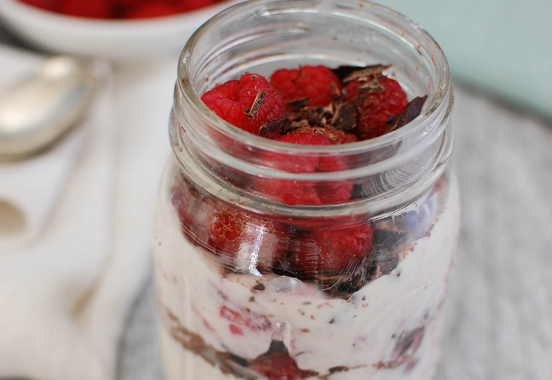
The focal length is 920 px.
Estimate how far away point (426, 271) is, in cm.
23.2
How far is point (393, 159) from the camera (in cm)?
21.2
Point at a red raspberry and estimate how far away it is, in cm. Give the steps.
Position in the image: (329, 249)
Endpoints: (283, 262), (372, 236)
Size in the image = sqrt((372 - 283)^2 + (262 - 236)^2) = 93 px
Physical size: about 2.2 cm
Depth = focal length * physical size / size in the image = 920 * 2.2 / 93 = 21.8 cm
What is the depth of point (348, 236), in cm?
21.8
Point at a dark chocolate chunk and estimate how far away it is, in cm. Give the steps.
Position in the image: (354, 68)
Endpoints: (333, 72), (388, 66)
Size in the image = sqrt((388 - 333)^2 + (72 - 66)^2) = 55 px
Physical size: about 1.5 cm
Depth = focal length * physical size / size in the image = 920 * 1.5 / 55 = 25.1 cm
